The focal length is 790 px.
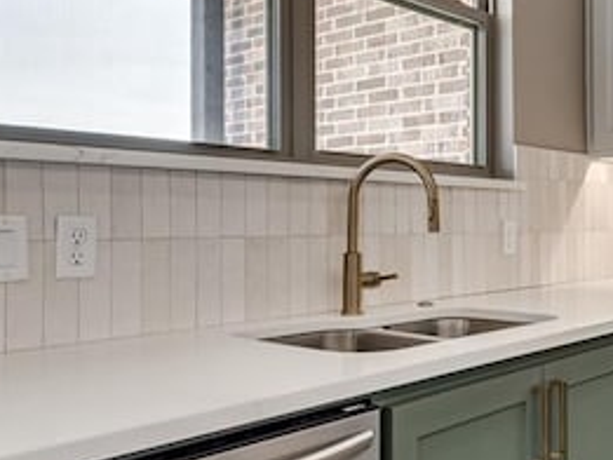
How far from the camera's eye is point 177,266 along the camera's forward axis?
178 cm

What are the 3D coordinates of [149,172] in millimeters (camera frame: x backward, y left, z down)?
(-1743, 318, -121)

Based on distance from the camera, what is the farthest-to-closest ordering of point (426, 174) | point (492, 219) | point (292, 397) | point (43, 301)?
1. point (492, 219)
2. point (426, 174)
3. point (43, 301)
4. point (292, 397)

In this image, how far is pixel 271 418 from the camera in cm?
112

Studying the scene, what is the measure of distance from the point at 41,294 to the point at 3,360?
0.15 meters

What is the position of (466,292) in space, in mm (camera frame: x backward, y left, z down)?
(-2424, -505, 196)

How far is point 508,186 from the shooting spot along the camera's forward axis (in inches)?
101

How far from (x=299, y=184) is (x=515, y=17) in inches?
45.7

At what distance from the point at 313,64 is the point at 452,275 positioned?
2.55ft

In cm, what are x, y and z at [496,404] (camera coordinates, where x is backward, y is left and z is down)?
(-146, -36, 33)

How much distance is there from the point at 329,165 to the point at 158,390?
3.44 ft

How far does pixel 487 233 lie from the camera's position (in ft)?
8.27

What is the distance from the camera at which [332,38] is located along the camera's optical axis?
2.28m

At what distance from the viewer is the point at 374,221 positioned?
218cm

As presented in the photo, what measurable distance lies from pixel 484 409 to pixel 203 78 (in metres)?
1.05

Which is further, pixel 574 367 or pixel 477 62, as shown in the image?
pixel 477 62

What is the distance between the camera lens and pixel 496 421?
1470 mm

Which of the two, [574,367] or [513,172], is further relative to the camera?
[513,172]

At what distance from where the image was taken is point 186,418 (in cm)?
101

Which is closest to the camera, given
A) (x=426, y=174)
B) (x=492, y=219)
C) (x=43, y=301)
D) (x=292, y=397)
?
(x=292, y=397)

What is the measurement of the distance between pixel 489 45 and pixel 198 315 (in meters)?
1.48

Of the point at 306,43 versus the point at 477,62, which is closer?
the point at 306,43

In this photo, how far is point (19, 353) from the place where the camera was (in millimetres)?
1550
